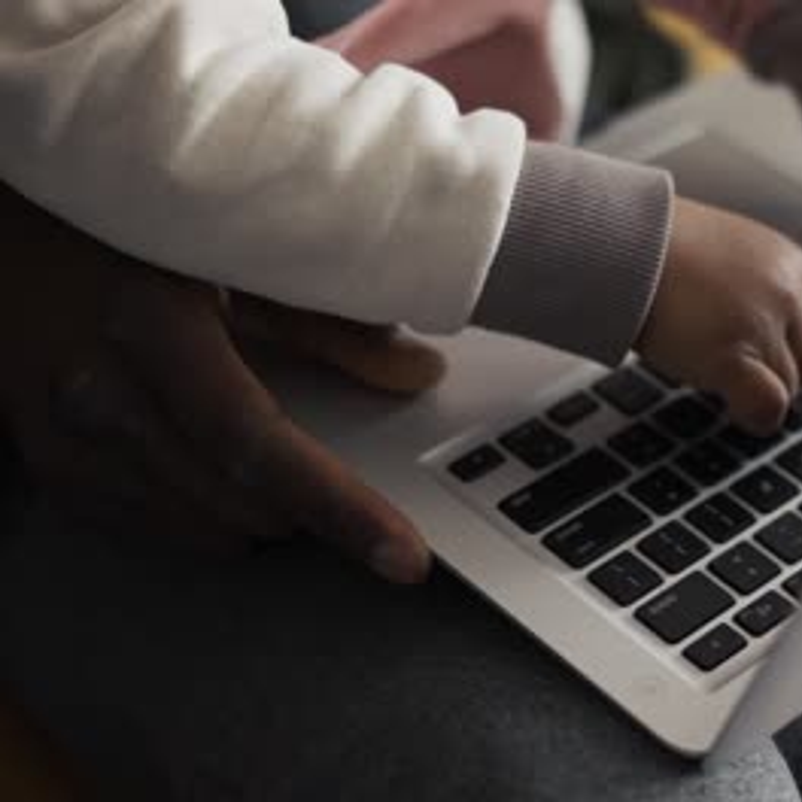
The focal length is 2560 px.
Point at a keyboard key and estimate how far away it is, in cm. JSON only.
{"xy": [563, 490], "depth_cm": 80.6}
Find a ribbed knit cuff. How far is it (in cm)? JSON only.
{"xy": [578, 253], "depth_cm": 78.0}
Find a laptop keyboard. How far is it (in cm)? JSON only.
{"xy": [721, 481], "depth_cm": 81.9}
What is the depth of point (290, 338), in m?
0.83
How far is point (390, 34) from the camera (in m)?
0.86
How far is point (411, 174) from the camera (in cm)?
76.1
